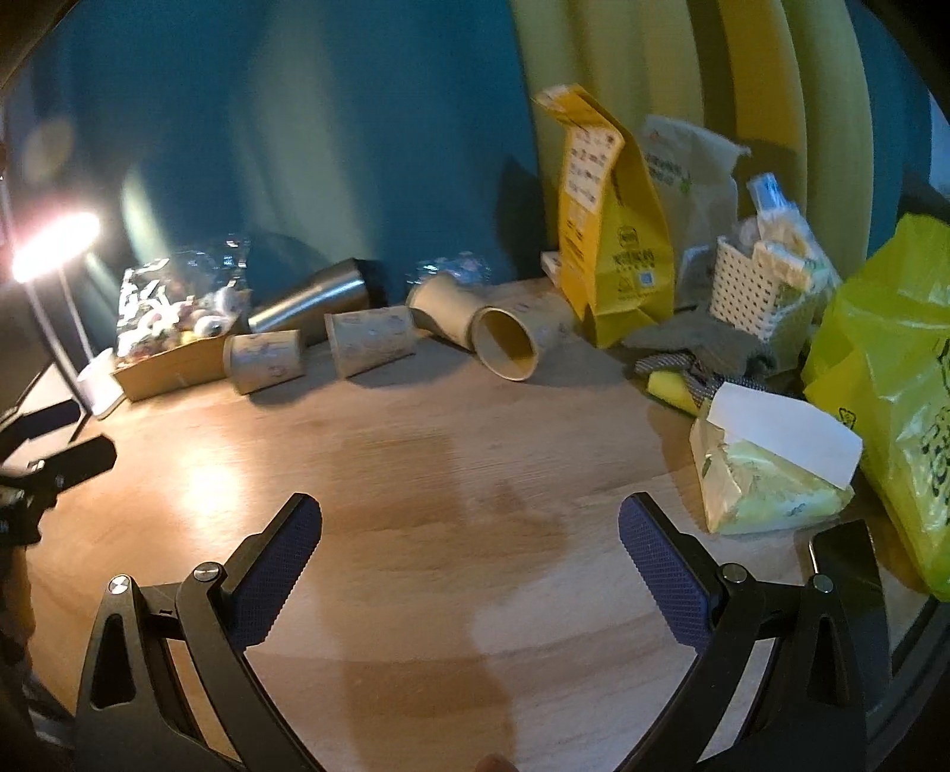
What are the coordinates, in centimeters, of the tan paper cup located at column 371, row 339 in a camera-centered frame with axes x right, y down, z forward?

(-10.1, -5.0, 35.2)

